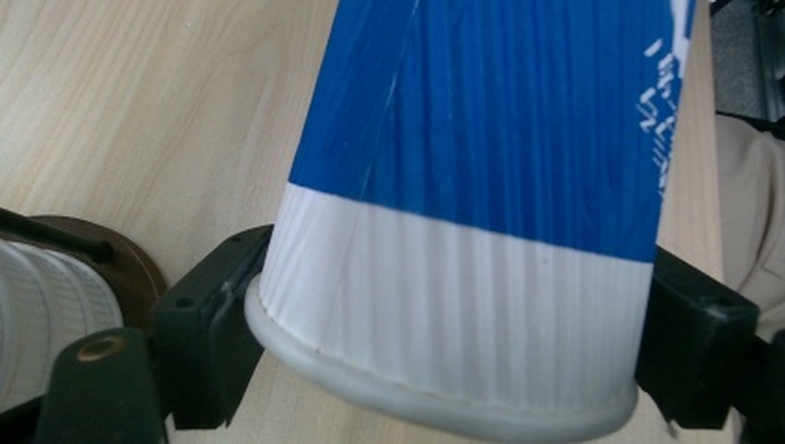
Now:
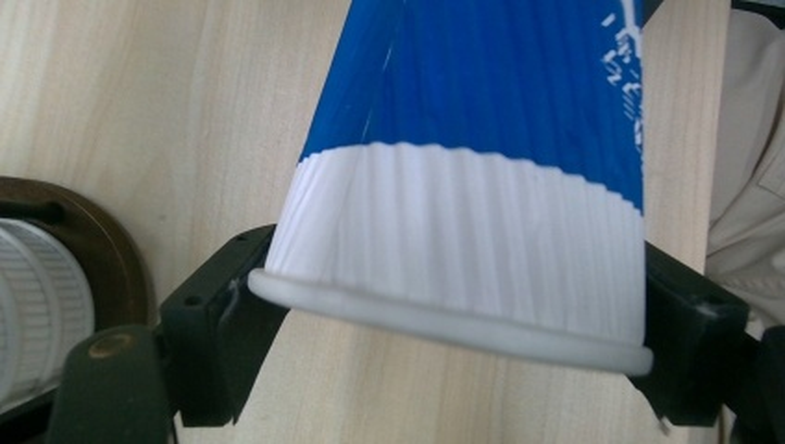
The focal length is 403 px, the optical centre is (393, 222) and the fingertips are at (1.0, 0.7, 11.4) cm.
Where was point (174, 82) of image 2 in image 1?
[229, 144]
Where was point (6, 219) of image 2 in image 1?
[60, 253]
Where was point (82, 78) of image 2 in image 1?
[148, 138]
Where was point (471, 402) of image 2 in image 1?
out of view
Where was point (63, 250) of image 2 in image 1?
[106, 287]
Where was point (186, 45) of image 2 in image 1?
[243, 114]
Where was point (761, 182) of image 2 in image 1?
[766, 265]
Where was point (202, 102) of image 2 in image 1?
[251, 163]
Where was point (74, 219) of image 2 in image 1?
[121, 258]
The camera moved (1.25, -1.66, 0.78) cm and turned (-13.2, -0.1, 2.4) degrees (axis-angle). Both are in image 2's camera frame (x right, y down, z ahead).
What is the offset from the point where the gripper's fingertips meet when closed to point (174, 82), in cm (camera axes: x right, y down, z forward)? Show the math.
In image 1: (229, 144)
Lens distortion: small
With the camera's turn undone = (229, 144) rotated by (13.2, 0.1, -2.4) degrees = (212, 49)
Disparity in x = 212 − 174 = 38 px
Pixels from centre = 212 − 393 = -181 px
Depth = (focal length × move right − pixels from centre × move ahead) / disparity = (403 × 1.25 − (-181) × 0.78) / 38 = (503.75 − (-141.18)) / 38 = 644.93 / 38 = 17.0 cm
Right of the camera = (x − centre x) × depth / focal length = (174 − 393) × 17.0 / 403 = -9.2 cm
Down from the camera = (y − centre y) × depth / focal length = (82 − 222) × 17.0 / 403 = -5.9 cm
Offset = (right, down, depth) − fingertips = (-9.2, -5.9, 17.0) − (1.0, 0.7, 11.4) = (-10.2, -6.6, 5.6) cm
Between the fingers? no
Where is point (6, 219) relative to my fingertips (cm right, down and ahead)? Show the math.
In image 1: (60, 253)
Lens distortion: small
With the camera's turn undone = (60, 253) rotated by (13.2, 0.1, -2.4) degrees = (59, 174)
Disparity in x = 59 − 6 = 53 px
Pixels from centre = 59 − 393 = -334 px
Depth = (focal length × move right − pixels from centre × move ahead) / disparity = (403 × 1.25 − (-334) × 0.78) / 53 = (503.75 − (-260.52)) / 53 = 764.27 / 53 = 14.4 cm
Right of the camera = (x − centre x) × depth / focal length = (6 − 393) × 14.4 / 403 = -13.8 cm
Down from the camera = (y − centre y) × depth / focal length = (219 − 222) × 14.4 / 403 = -0.1 cm
Offset = (right, down, depth) − fingertips = (-13.8, -0.1, 14.4) − (1.0, 0.7, 11.4) = (-14.8, -0.8, 3.0) cm
Between the fingers? no
